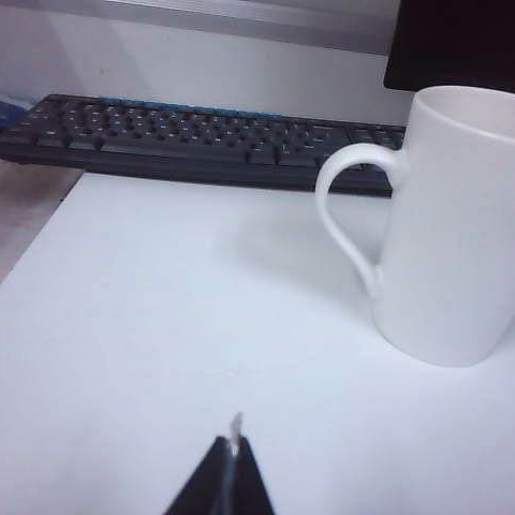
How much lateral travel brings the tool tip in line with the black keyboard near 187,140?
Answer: 75 mm left
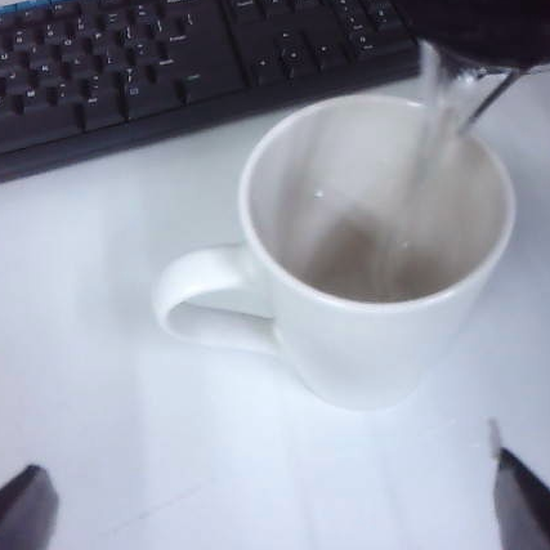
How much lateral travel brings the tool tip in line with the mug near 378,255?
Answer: 32 mm right
